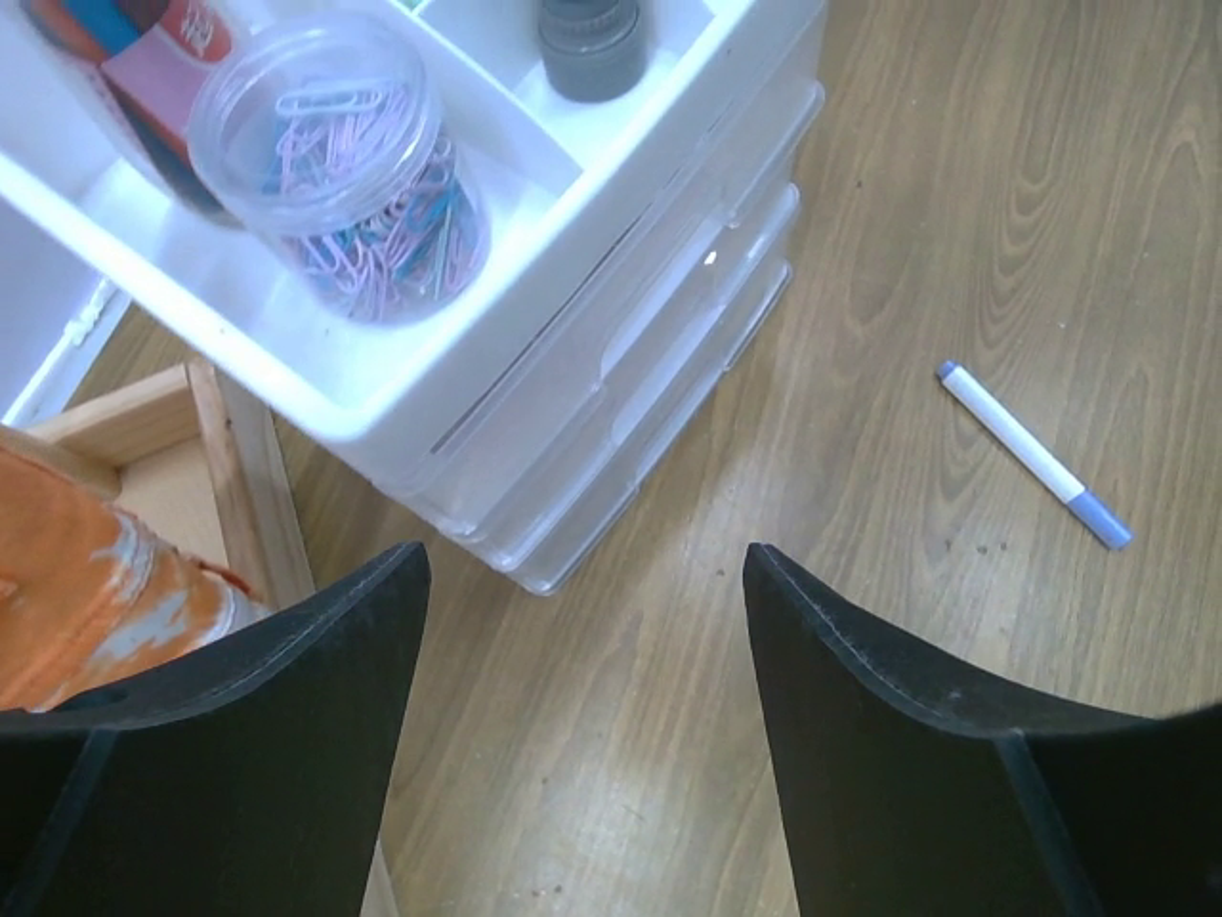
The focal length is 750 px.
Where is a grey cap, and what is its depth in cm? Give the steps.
Location: (592, 39)
Edges: (541, 50), (644, 50)
Size in the image = 644 − 541 = 103 px
True size ≈ 3.1 cm
Distance from the camera = focal length × true size / size in the image = 750 × 3.1 / 103 = 22.6 cm
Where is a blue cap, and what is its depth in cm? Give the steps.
Location: (1089, 507)
Edges: (1077, 497), (1125, 545)
Size in the image = √((1125 − 1077)² + (545 − 497)²) = 68 px
True size ≈ 3.1 cm
Distance from the camera = focal length × true size / size in the image = 750 × 3.1 / 68 = 34.2 cm
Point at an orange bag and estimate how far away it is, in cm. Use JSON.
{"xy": [104, 602], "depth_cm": 25.5}
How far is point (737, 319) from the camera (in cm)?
39.1
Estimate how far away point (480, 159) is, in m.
0.227
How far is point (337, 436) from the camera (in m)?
0.179
